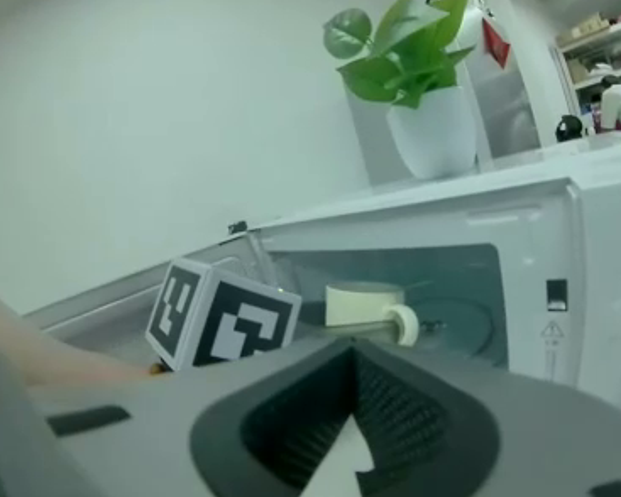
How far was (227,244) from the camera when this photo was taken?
322mm

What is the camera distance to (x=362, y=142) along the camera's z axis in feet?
3.163

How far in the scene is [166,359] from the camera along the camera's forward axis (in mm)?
145

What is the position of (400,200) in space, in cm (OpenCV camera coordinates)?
(6.4, -3.4, 17.3)

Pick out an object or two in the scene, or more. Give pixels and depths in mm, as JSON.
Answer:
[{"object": "cup", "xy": [366, 311], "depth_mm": 238}]

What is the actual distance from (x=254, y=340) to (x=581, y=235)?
17.7cm

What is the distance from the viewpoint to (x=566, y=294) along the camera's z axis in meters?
0.098

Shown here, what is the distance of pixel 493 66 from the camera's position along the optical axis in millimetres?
522

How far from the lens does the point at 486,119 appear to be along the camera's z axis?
1.662 ft

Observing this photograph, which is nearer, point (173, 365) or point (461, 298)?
point (173, 365)

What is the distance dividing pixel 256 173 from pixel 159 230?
421mm

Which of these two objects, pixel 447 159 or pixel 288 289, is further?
pixel 288 289

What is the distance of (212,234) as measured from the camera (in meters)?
0.958

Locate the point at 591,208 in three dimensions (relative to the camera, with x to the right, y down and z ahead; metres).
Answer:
(0.107, -0.011, 0.062)

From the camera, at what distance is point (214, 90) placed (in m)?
0.883

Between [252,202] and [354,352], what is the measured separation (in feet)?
3.050

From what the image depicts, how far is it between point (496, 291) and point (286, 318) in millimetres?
309

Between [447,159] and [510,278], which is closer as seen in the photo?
[510,278]
